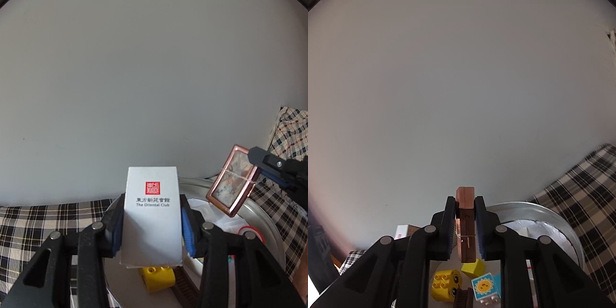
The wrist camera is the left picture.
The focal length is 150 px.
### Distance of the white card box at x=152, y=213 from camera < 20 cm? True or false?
True

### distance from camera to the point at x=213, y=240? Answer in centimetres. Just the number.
6.2

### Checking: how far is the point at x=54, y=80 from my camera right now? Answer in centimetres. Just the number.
17.0

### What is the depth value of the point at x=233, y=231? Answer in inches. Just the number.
7.7

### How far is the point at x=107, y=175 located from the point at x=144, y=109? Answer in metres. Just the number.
0.144

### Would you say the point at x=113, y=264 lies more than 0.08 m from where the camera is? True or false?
True

